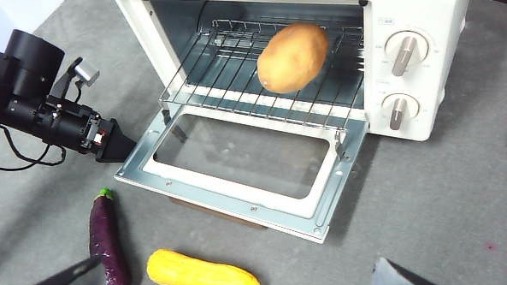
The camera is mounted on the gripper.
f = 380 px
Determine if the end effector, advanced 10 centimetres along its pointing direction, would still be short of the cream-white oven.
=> yes
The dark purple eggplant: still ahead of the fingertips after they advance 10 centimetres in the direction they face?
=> yes
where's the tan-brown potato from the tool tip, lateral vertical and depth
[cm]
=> 5.7 centimetres to the right; 5.6 centimetres up; 31.7 centimetres forward
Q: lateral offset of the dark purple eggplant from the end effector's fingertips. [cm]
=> 16.0 centimetres to the left
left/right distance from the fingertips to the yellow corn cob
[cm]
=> 3.8 centimetres to the left
